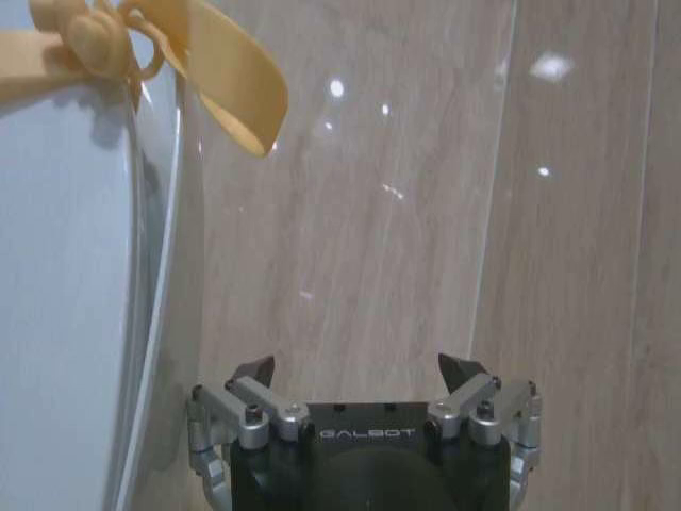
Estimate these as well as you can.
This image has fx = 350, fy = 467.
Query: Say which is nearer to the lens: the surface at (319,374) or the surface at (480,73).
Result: The surface at (319,374)
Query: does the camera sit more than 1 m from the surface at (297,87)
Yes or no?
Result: No
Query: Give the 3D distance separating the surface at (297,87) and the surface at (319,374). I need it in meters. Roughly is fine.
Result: 0.33 m
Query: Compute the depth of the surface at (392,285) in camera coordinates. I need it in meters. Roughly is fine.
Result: 0.53 m
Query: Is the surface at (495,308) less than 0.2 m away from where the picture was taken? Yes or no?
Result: No
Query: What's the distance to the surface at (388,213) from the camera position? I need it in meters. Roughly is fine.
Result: 0.54 m
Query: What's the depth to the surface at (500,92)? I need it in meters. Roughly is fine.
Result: 0.58 m
